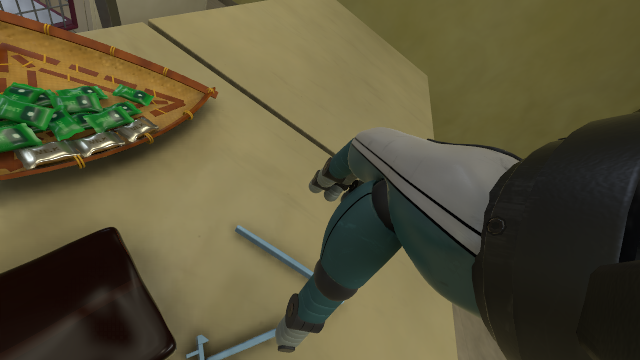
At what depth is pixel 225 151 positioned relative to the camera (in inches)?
14.53

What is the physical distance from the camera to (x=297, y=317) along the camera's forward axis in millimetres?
119

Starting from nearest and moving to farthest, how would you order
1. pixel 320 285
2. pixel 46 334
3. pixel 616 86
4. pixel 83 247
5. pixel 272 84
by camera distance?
pixel 320 285, pixel 46 334, pixel 83 247, pixel 272 84, pixel 616 86

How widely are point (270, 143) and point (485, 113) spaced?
118.49 inches

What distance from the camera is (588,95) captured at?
2.338 meters

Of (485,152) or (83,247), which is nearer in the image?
(485,152)

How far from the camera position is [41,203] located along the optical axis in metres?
0.227

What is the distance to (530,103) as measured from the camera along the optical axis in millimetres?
2487

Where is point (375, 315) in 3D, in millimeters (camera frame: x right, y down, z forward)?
(80, 194, 342)

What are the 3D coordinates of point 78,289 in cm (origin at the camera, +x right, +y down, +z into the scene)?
(-16.3, 7.4, 16.1)

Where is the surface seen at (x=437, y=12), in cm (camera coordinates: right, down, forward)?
(104.5, -149.0, 212.0)

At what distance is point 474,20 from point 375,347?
2750 millimetres

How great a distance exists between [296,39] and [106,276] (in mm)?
774

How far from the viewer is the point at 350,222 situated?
0.092m

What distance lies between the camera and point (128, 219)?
255 millimetres

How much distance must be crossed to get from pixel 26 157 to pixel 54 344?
198 mm

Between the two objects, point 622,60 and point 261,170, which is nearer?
point 261,170

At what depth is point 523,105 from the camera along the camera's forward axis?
251.3 centimetres

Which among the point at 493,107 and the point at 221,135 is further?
the point at 493,107

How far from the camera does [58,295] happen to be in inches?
6.10

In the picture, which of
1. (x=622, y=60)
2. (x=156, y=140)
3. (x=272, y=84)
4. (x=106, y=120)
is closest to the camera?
(x=106, y=120)

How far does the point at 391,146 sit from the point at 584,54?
3.284 meters

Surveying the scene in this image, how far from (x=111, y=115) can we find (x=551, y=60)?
3.231 meters
